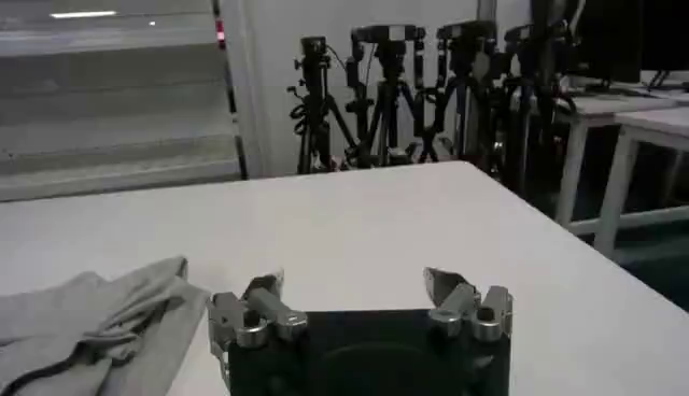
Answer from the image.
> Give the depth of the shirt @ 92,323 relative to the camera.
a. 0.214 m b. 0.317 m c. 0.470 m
b
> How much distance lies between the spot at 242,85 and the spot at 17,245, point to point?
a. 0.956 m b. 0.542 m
a
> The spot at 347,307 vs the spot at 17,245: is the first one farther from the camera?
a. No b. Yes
a
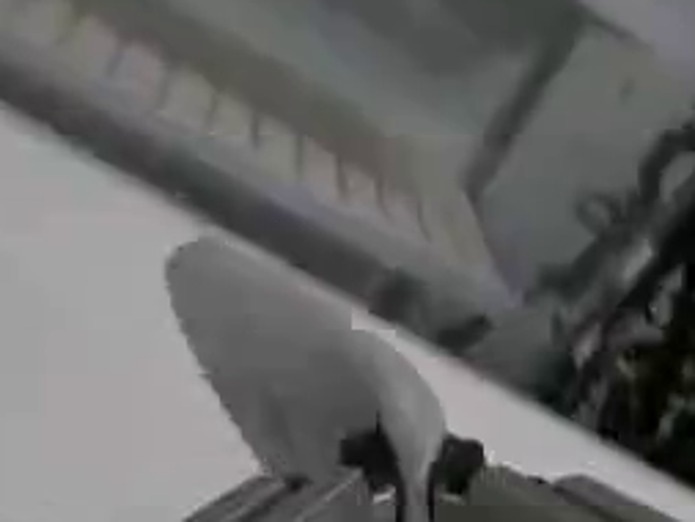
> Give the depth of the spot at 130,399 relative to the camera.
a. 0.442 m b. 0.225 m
a
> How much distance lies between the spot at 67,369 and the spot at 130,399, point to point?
0.033 m
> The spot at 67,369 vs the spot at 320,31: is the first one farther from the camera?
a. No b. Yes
a
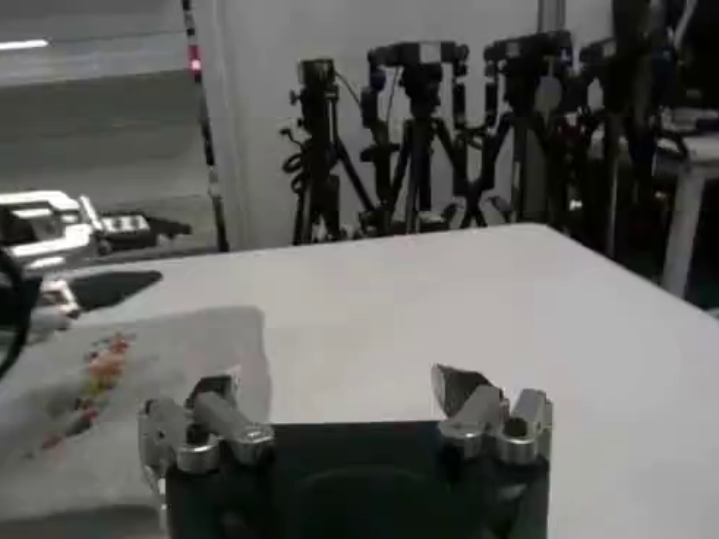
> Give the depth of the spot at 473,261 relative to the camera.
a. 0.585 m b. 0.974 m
a
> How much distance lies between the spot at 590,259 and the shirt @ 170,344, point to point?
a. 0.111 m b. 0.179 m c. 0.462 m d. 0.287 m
c
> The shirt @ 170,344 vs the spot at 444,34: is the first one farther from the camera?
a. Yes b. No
b
